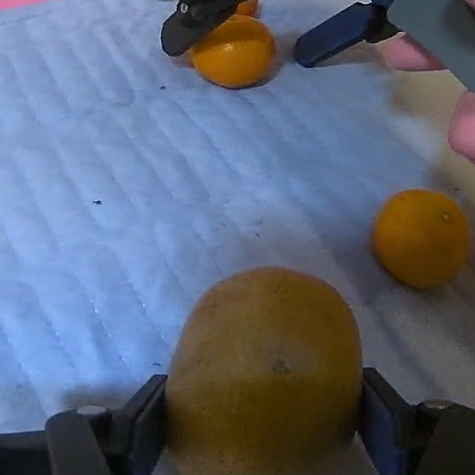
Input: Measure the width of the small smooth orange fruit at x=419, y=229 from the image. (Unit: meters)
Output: 0.038 metres
